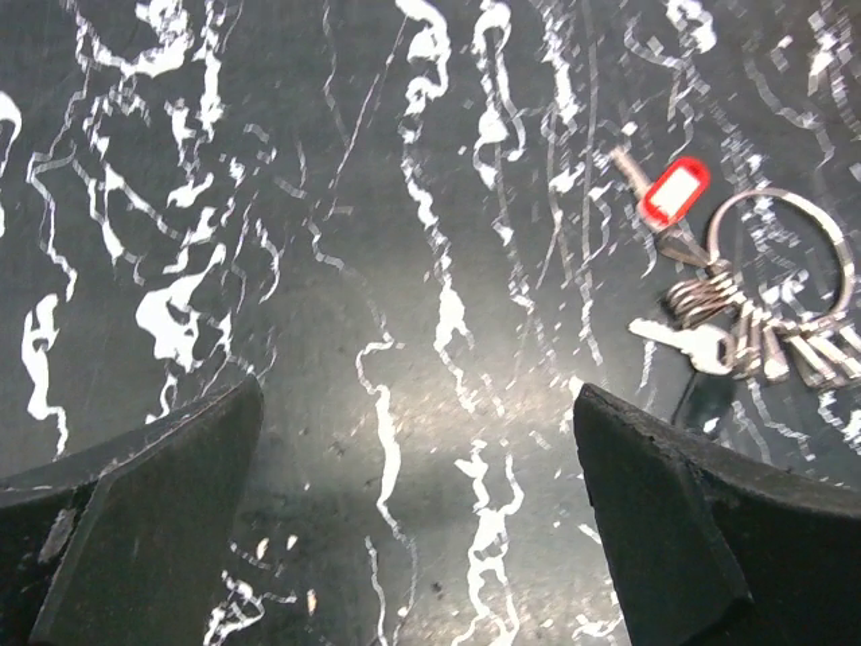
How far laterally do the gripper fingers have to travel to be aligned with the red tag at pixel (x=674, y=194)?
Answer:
Best guess: 5.4 inches right.
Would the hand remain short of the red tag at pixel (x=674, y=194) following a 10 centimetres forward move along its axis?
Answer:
yep
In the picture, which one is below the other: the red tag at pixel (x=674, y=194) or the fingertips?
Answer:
The fingertips appear below the red tag at pixel (x=674, y=194) in the picture.
